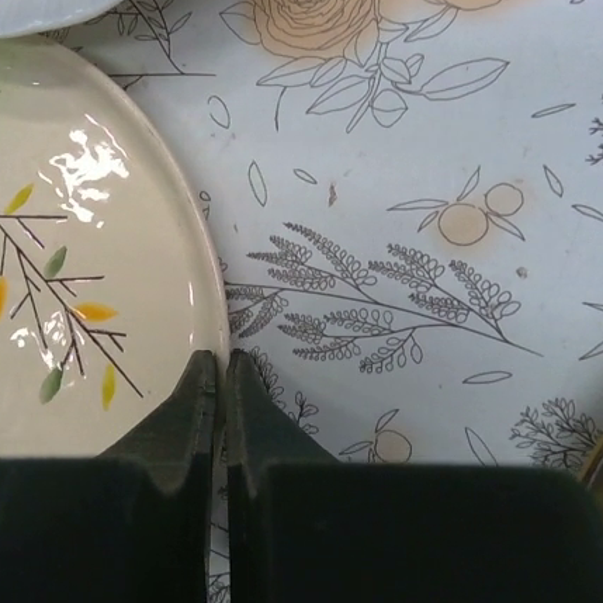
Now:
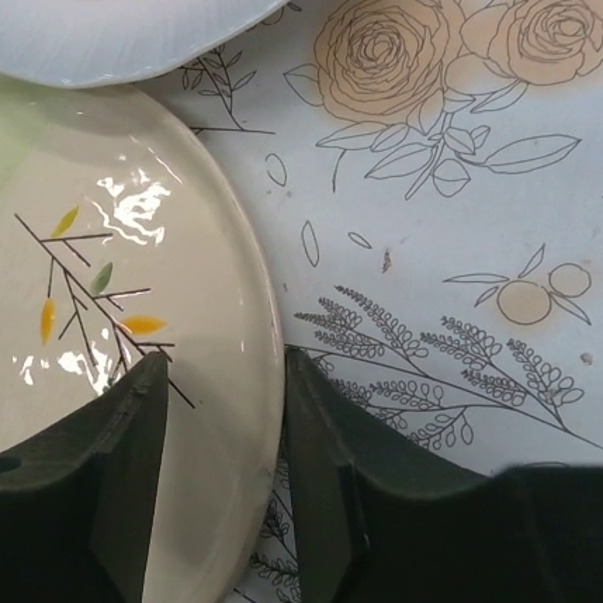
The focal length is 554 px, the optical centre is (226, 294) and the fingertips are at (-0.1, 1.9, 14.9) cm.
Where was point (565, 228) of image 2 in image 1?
[498, 149]
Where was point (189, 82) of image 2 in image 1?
[124, 27]
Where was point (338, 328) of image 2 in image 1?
[289, 264]
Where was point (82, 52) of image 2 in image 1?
out of view
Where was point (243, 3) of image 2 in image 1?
out of view
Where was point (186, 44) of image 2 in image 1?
out of view
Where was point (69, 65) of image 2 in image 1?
out of view
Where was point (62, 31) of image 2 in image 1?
out of view
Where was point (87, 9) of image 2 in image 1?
out of view
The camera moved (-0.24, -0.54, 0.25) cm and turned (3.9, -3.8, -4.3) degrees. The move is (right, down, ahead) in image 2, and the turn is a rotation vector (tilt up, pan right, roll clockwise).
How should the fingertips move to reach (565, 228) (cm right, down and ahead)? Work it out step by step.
In image 1: (498, 149)
Lens distortion: small
Without the rotation = (498, 149) rotated by (-3.9, 3.8, 4.3) degrees = (550, 207)
Shift in y = 207 - 228 = -21 px
Pixels from centre = 207 - 294 = -87 px
Depth = (focal length · move down - pixels from centre · move ahead) / shift = (554 · (-0.54) - (-87) · 0.25) / (-21) = (-299.16 - (-21.75)) / (-21) = -277.41 / (-21) = 13.2 cm
Right of the camera = (x - centre x) · depth / focal length = (565 - 226) · 13.2 / 554 = 8.1 cm
Down from the camera = (y - centre y) · depth / focal length = (228 - 294) · 13.2 / 554 = -1.6 cm
From the fingertips = (right, down, depth) - fingertips = (8.1, -1.6, 13.2) - (-0.1, 1.9, 14.9) = (8.2, -3.5, -1.7) cm
If I closed now, would that point be between the fingertips? no
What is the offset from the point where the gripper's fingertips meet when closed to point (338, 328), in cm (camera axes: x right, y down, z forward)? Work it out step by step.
In image 1: (289, 264)
Lens distortion: small
Without the rotation = (289, 264) rotated by (-3.9, 3.8, 4.3) degrees = (327, 308)
Shift in y = 308 - 328 = -20 px
Pixels from centre = 308 - 294 = 14 px
Depth = (focal length · move down - pixels from centre · move ahead) / shift = (554 · (-0.54) - 14 · 0.25) / (-20) = (-299.16 - 3.5) / (-20) = -302.66 / (-20) = 15.1 cm
Right of the camera = (x - centre x) · depth / focal length = (338 - 226) · 15.1 / 554 = 3.1 cm
Down from the camera = (y - centre y) · depth / focal length = (328 - 294) · 15.1 / 554 = 0.9 cm
From the fingertips = (right, down, depth) - fingertips = (3.1, 0.9, 15.1) - (-0.1, 1.9, 14.9) = (3.2, -1.0, 0.2) cm
If I closed now, would that point be between the fingertips? maybe
